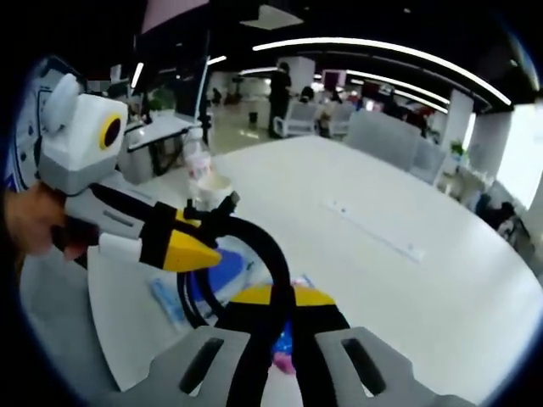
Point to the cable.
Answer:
(263, 246)

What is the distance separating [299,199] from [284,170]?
0.574 feet

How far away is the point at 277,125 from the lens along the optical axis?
8.373 ft

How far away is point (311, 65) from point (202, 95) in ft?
17.33

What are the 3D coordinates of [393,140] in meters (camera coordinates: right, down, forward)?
(0.716, -0.417, 0.914)

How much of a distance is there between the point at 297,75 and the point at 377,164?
486.2 cm

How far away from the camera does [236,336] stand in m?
0.05

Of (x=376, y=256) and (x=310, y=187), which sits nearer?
(x=376, y=256)

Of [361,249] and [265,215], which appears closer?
[361,249]

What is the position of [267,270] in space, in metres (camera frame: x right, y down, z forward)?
(-0.019, 0.105, 0.281)

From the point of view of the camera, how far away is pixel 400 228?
1.271 ft

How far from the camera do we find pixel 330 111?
239.1 cm

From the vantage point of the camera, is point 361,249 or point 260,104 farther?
point 260,104

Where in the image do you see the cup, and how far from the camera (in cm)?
(210, 188), 35.2 cm

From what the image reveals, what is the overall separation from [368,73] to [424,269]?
583.0cm

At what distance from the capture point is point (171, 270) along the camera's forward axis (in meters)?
0.11

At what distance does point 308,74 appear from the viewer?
4.15 meters

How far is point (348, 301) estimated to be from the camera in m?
0.24

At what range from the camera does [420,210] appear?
0.46 m

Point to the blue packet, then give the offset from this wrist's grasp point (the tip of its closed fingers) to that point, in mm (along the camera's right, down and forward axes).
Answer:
(216,280), offset (-107, 58, 120)
